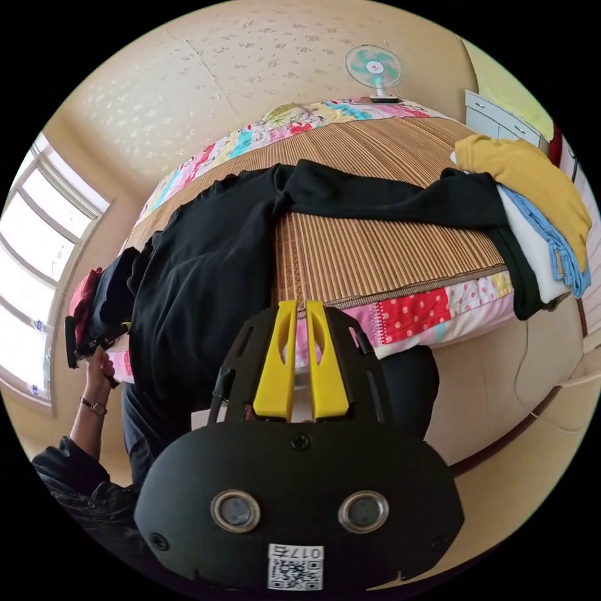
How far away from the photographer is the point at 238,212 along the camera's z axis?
0.402 metres

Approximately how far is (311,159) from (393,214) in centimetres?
36.6

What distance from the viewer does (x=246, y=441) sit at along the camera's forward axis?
0.043 m

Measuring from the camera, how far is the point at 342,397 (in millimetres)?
62

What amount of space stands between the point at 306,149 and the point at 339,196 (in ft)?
1.248

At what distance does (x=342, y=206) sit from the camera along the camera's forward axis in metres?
0.318

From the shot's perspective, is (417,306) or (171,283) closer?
(417,306)

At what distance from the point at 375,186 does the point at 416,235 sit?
0.158 m

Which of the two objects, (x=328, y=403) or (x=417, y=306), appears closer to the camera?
(x=328, y=403)

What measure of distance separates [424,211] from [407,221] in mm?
47

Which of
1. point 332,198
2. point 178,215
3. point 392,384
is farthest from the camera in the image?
point 178,215

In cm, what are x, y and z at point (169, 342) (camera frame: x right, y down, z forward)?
(-28.5, 7.8, 31.3)

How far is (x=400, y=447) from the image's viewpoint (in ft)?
0.129

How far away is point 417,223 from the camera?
26.9cm

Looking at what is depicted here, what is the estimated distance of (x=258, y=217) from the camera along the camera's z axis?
0.332m

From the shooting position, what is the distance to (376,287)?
0.250m

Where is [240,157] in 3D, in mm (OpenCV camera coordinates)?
(-298, -735, 650)

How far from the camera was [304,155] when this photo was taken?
0.472m

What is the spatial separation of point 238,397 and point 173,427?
568mm

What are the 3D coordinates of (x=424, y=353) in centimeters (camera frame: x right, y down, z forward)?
(19.5, 7.4, 23.1)

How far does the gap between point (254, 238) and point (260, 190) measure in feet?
0.717

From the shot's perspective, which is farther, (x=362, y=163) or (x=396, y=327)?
(x=362, y=163)

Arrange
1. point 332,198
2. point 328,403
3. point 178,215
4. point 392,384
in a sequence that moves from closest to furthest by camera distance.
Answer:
1. point 328,403
2. point 392,384
3. point 332,198
4. point 178,215
